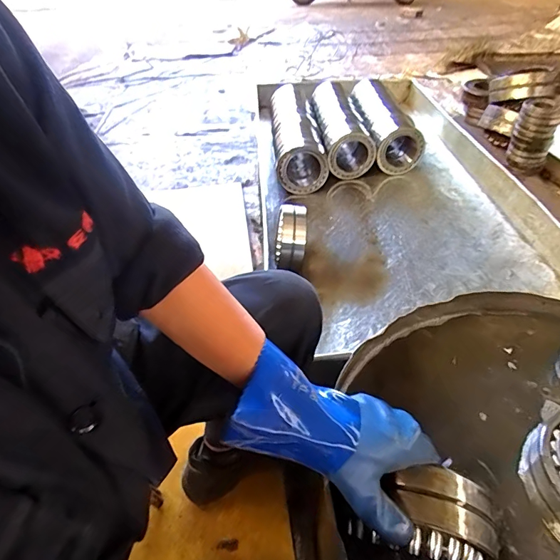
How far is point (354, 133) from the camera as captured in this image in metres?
1.252

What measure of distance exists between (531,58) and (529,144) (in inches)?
42.20

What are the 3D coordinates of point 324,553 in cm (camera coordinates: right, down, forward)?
(5.5, 33.6, 50.2)

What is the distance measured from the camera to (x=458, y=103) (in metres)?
1.862

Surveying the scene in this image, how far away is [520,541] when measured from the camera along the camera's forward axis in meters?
0.426

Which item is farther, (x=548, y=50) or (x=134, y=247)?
(x=548, y=50)

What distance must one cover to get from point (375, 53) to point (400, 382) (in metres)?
2.465

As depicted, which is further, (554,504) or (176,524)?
(176,524)

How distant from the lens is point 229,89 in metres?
2.259

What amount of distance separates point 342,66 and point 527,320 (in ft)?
6.963

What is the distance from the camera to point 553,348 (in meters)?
0.593

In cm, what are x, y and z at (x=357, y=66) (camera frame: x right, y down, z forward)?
(44.1, -121.9, 232.9)

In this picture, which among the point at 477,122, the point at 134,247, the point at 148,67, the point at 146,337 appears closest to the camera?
the point at 134,247

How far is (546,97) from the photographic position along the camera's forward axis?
3.954 feet

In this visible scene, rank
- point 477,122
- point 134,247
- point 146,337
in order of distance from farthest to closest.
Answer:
1. point 477,122
2. point 146,337
3. point 134,247

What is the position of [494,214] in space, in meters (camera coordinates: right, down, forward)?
(0.603, -0.185, 1.144)

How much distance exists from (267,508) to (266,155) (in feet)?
4.576

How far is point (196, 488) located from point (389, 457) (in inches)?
19.36

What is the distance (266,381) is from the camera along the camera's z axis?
376 millimetres

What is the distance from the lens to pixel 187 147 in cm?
182.3

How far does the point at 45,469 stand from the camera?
0.824 feet

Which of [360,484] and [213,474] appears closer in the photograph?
[360,484]

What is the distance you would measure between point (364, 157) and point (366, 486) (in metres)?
1.129
